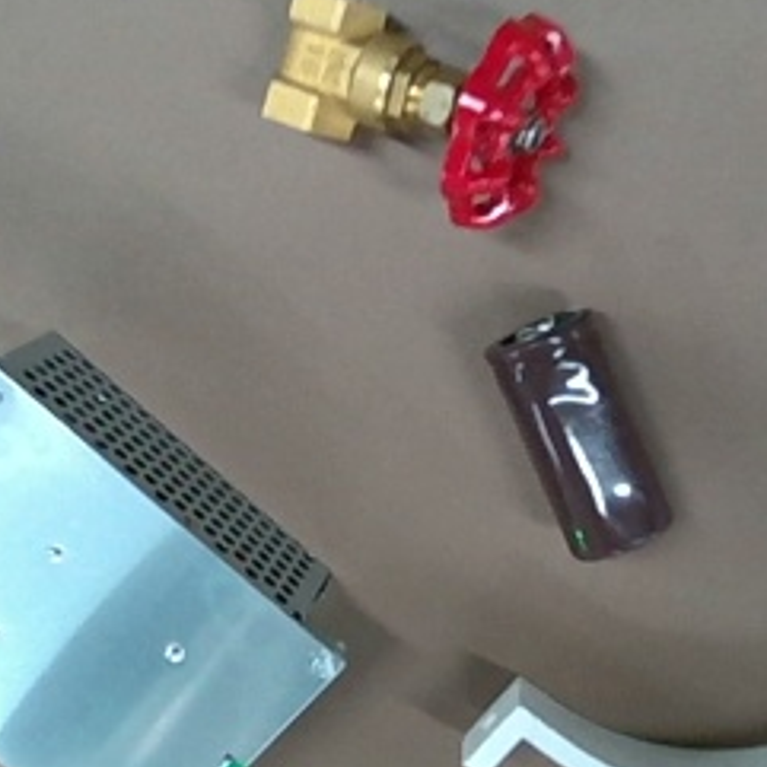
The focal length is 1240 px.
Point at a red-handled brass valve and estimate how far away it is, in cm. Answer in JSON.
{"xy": [354, 68], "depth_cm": 29.8}
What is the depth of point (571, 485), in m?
0.32
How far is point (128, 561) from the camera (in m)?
0.33
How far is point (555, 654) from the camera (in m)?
0.36
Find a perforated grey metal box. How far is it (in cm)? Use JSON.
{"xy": [84, 599], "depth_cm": 33.5}
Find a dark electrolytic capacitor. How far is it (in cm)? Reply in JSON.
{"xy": [558, 380], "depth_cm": 31.2}
